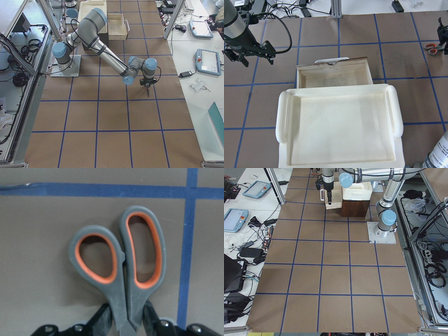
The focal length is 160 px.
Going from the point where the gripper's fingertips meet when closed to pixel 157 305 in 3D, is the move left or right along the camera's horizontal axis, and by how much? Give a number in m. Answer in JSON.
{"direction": "right", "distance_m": 0.031}

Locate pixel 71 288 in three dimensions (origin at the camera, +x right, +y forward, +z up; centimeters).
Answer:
(-3.6, 14.2, -3.1)

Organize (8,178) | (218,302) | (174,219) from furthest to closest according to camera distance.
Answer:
1. (218,302)
2. (174,219)
3. (8,178)

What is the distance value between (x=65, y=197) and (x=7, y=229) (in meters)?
0.052

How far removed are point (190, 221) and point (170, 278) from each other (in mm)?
56

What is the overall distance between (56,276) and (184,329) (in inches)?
5.40

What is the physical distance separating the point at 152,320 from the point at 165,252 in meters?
0.060

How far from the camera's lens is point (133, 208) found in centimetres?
13.4

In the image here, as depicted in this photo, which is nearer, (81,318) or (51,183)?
(51,183)

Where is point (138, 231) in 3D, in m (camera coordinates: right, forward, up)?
(0.023, 0.142, 0.019)

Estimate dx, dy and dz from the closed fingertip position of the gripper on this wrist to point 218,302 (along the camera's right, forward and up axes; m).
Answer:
(0.097, 0.007, 0.006)

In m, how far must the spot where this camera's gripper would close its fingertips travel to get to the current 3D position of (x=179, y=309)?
0.054

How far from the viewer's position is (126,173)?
13.3 cm

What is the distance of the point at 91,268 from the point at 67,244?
2.9 centimetres

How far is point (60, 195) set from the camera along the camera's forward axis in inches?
5.06

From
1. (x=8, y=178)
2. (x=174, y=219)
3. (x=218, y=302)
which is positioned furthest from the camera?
(x=218, y=302)

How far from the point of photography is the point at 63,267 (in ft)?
0.453

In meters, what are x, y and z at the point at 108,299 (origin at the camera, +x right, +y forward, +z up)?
(-0.004, 0.136, -0.039)

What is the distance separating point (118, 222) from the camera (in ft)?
0.453

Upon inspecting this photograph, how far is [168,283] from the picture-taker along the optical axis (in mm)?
155

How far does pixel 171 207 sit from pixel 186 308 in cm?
10.0

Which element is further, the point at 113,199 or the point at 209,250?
the point at 209,250

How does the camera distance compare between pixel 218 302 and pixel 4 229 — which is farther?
pixel 218 302

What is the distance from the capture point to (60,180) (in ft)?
0.417

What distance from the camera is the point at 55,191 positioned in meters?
0.128

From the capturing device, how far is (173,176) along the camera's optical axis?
0.458 feet
